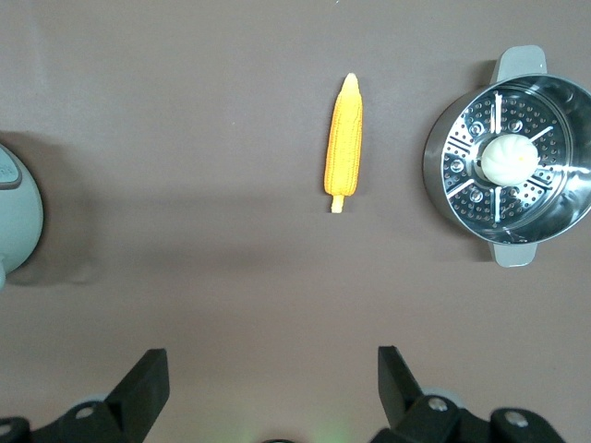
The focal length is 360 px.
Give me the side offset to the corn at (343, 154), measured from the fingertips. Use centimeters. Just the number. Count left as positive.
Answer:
-8.2
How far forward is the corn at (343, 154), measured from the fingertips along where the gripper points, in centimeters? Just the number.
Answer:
37.6
